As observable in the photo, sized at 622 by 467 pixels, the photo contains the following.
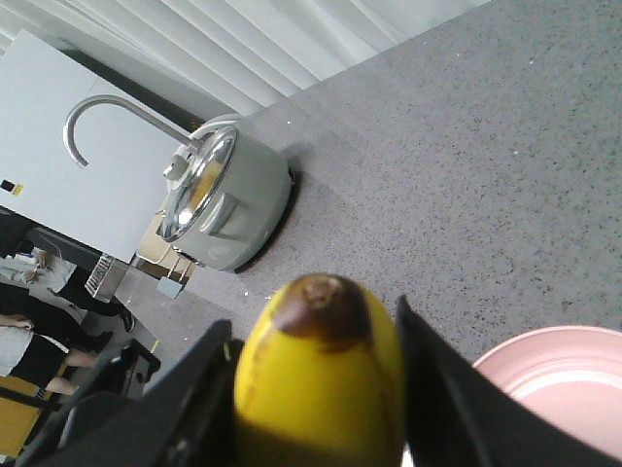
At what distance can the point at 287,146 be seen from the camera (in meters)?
0.99

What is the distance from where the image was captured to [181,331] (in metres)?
0.96

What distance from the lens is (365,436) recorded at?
0.250 feet

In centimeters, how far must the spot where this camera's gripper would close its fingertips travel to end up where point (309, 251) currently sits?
58.2

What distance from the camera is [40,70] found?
1543mm

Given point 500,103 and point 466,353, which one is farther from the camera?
point 500,103

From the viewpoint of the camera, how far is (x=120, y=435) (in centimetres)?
6.7

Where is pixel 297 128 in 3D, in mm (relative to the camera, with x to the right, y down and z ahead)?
(-21, -194, 996)

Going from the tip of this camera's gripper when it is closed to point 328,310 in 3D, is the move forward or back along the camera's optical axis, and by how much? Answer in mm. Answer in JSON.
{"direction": "back", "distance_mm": 33}

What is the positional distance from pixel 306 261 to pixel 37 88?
1300 mm

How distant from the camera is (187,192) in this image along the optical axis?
835 mm

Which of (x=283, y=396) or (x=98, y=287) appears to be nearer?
(x=283, y=396)

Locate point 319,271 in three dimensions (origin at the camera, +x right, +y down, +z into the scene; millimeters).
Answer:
(15, 67, 650)

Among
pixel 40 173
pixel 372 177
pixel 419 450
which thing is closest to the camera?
pixel 419 450

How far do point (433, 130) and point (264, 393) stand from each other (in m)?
0.56

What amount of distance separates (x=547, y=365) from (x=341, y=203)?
40.0 centimetres

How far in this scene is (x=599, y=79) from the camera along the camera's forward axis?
43.1 centimetres

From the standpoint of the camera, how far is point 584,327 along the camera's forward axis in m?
0.30

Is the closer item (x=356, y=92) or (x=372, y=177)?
(x=372, y=177)

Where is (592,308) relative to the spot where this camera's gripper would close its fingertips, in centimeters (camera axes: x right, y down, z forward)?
(19.4, 2.8, 21.9)

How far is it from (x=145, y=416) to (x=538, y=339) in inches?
12.49

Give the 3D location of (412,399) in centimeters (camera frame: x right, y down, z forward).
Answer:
(1.7, 2.8, 7.7)

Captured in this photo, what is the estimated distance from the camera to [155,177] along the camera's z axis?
5.446 ft

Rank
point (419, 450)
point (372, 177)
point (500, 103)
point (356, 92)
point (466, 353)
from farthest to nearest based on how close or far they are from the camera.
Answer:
point (356, 92) > point (372, 177) > point (500, 103) > point (466, 353) > point (419, 450)

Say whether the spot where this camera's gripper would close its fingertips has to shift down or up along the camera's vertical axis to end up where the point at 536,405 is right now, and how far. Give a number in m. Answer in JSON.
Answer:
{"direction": "down", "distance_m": 0.092}

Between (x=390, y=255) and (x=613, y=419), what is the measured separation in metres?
0.28

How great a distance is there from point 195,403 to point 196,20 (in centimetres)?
107.4
